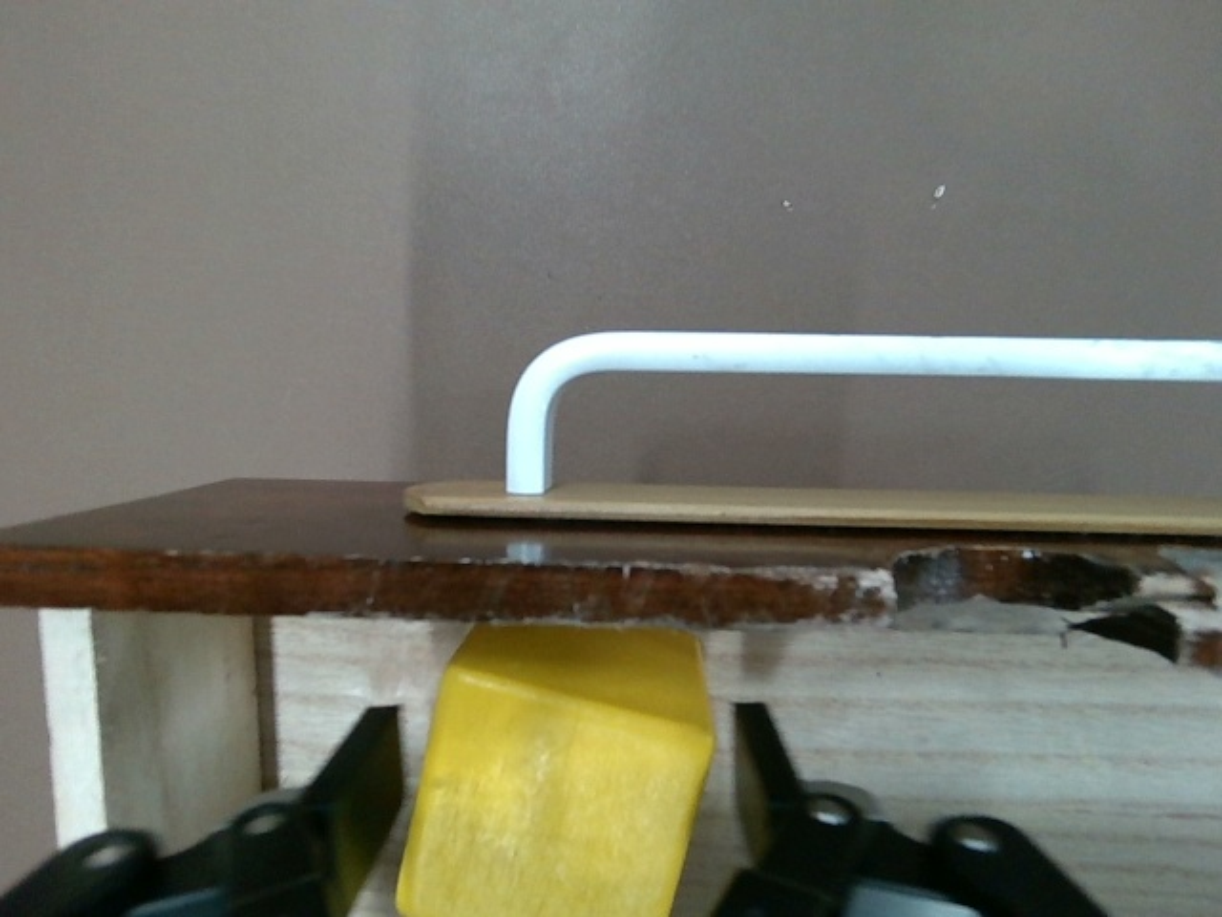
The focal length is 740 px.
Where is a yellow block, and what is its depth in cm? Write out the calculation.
Pixel: (569, 740)
Endpoints: (422, 771), (705, 771)
Span in pixels = 705 − 422 = 283 px
Real span ≈ 4.9 cm
Distance from the camera = focal length × real span / span in pixels = 740 × 4.9 / 283 = 12.8 cm
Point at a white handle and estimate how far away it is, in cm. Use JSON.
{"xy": [613, 352], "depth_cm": 13.2}
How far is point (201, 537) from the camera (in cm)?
11.6
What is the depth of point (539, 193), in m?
0.271
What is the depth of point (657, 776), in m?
0.126
